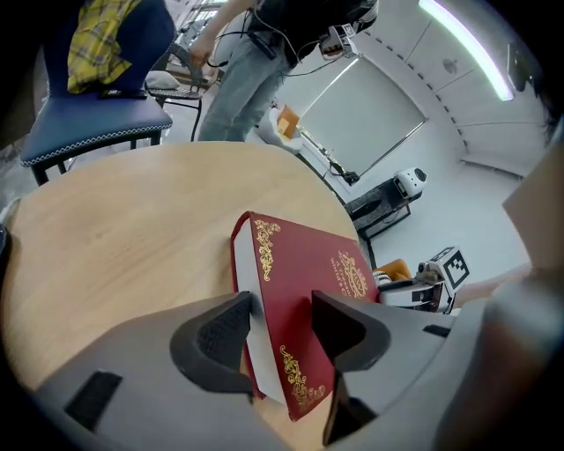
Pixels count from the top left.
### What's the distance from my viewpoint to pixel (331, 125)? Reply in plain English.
The photo places pixel (331, 125) at a depth of 205.3 cm.

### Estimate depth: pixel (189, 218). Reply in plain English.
The photo places pixel (189, 218) at a depth of 13.7 cm.

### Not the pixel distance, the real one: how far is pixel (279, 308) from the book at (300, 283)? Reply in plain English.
The real-world distance between pixel (279, 308) and the book at (300, 283) is approximately 2.8 cm.

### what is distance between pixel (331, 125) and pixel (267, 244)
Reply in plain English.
Measured point to point, pixel (331, 125) and pixel (267, 244) are 288.6 cm apart.

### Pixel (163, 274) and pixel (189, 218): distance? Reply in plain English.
The distance of pixel (163, 274) from pixel (189, 218) is about 6.8 cm.

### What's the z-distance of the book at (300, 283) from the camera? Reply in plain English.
The book at (300, 283) appears at a camera distance of 10.7 cm.

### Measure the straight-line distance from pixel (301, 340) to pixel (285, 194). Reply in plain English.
The real-world distance between pixel (301, 340) and pixel (285, 194) is approximately 28.1 cm.

